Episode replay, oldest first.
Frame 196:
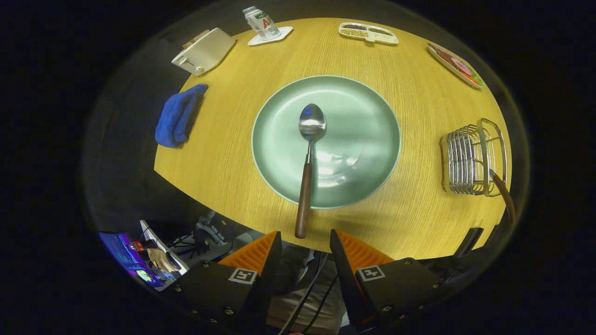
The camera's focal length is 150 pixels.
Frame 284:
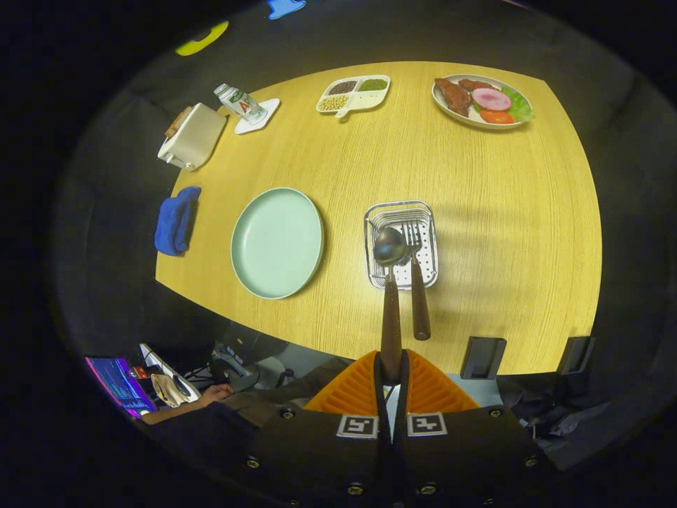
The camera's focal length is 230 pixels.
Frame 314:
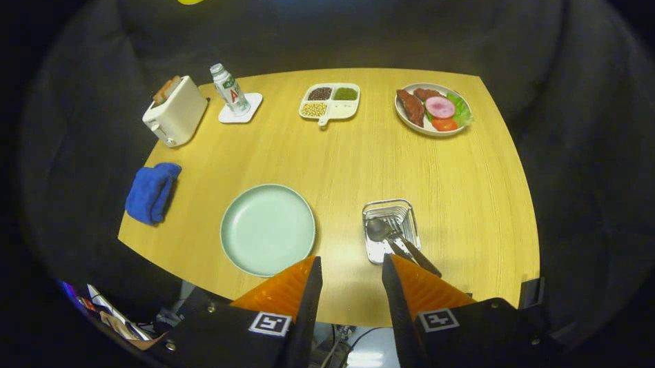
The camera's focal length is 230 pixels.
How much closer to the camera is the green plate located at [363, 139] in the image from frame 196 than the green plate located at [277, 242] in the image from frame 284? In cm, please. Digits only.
21.5
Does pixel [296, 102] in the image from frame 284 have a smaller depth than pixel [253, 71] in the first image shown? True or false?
False
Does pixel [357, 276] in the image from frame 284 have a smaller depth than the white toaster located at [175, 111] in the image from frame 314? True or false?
True
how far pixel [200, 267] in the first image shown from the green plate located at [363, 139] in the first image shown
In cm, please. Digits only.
23.2
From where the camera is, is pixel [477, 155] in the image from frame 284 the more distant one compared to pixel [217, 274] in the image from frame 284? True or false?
False
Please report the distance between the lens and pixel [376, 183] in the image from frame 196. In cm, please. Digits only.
17.5
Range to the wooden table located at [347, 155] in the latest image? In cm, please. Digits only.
49.3
